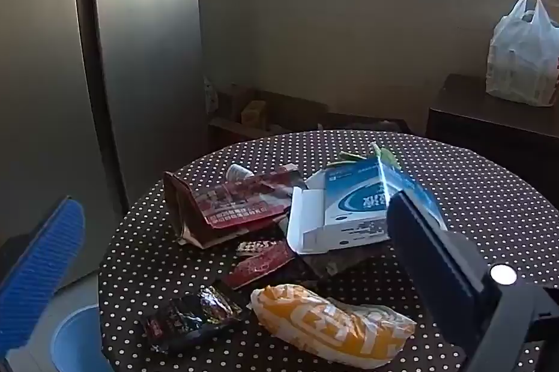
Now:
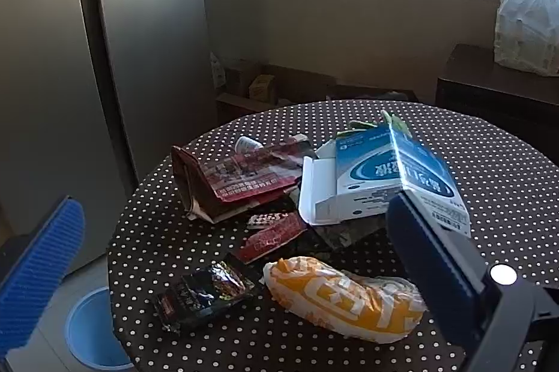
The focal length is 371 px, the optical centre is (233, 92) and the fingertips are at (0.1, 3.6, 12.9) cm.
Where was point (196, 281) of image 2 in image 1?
[184, 305]
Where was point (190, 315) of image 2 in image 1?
[178, 337]
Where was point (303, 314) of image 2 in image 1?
[289, 339]
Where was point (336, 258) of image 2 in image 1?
[322, 286]
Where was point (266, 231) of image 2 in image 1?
[254, 258]
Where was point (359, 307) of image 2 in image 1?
[343, 334]
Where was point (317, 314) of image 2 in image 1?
[303, 339]
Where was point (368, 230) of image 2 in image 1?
[355, 260]
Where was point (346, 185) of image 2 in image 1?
[334, 215]
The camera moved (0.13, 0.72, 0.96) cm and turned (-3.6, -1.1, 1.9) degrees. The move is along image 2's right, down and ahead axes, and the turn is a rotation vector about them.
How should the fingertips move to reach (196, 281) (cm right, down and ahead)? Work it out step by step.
In image 1: (184, 305)
Lens distortion: too large to triangulate
Estimated depth ≈ 29.7 cm
Right of the camera ≈ -3.3 cm
Down from the camera ≈ 16.8 cm
Offset = (right, down, depth) - fingertips = (-3.3, 16.8, 29.7) - (0.1, 3.6, 12.9) = (-3.4, 13.2, 16.8) cm
Between the fingers? no
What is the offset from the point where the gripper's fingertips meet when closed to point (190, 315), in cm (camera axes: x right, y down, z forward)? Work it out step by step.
In image 1: (178, 337)
Lens distortion: too large to triangulate
Estimated depth ≈ 26.3 cm
Right of the camera ≈ -3.6 cm
Down from the camera ≈ 18.4 cm
Offset = (right, down, depth) - fingertips = (-3.6, 18.4, 26.3) - (0.1, 3.6, 12.9) = (-3.7, 14.8, 13.4) cm
Between the fingers? no
